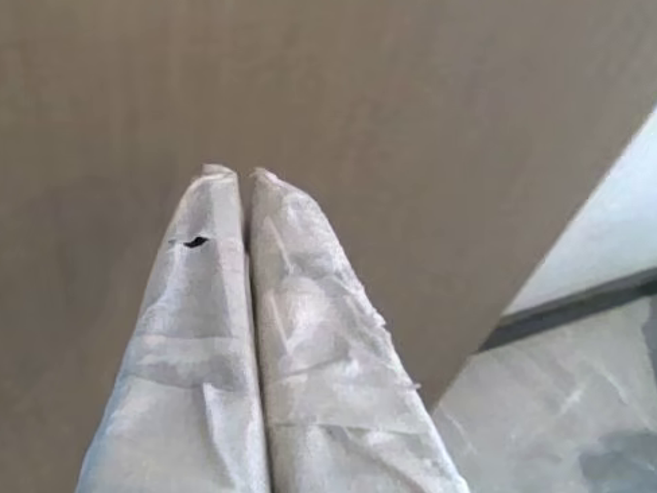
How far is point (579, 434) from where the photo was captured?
87.2 cm

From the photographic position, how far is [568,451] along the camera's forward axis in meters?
0.860

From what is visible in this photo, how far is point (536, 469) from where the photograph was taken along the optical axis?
2.777ft

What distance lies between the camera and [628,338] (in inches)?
36.91
